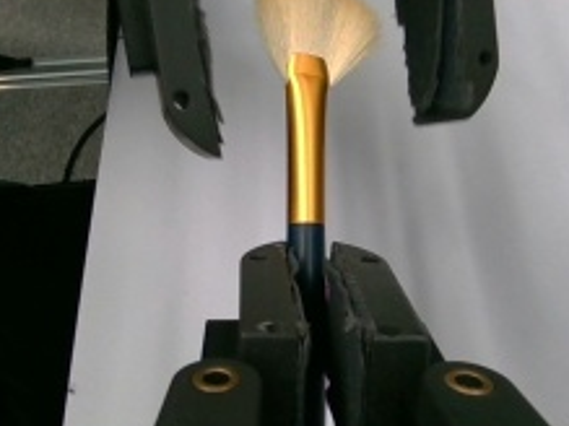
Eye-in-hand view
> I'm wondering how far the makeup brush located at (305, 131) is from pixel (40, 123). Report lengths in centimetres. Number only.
110.4
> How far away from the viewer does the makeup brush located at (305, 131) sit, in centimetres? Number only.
9.5
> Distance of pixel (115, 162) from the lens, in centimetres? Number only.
27.2
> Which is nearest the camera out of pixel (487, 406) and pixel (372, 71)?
pixel (487, 406)
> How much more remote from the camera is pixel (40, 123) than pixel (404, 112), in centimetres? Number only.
79.2
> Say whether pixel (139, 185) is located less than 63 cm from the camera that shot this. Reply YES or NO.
YES
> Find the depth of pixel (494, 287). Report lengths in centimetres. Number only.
23.0
